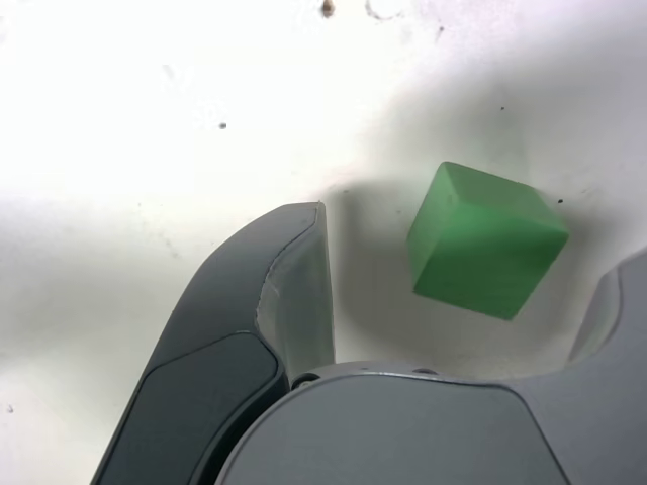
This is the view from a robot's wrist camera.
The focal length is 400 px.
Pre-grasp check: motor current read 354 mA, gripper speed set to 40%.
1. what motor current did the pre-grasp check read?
354 mA
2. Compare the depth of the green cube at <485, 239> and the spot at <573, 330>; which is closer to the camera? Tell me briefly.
The nearer one is the green cube at <485, 239>.
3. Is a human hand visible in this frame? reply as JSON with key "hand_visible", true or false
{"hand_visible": false}
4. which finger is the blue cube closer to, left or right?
The cube is green, not blue.
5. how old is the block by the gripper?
Can't tell its age from a photo.
